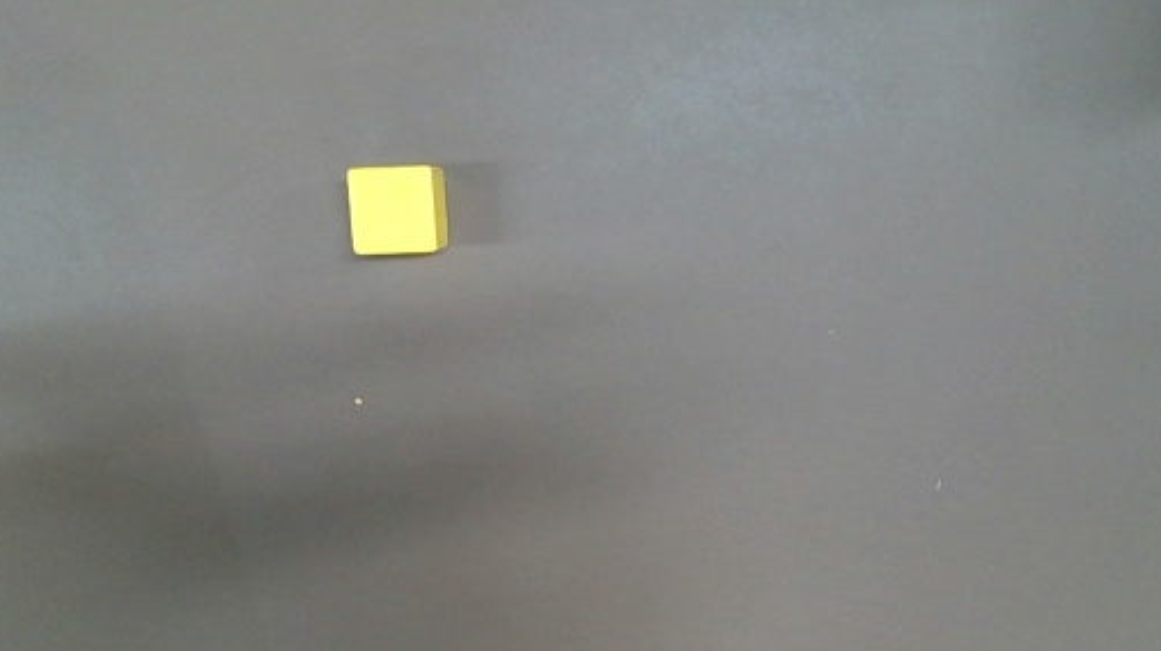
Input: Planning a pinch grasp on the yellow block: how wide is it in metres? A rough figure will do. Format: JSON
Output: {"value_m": 0.05}
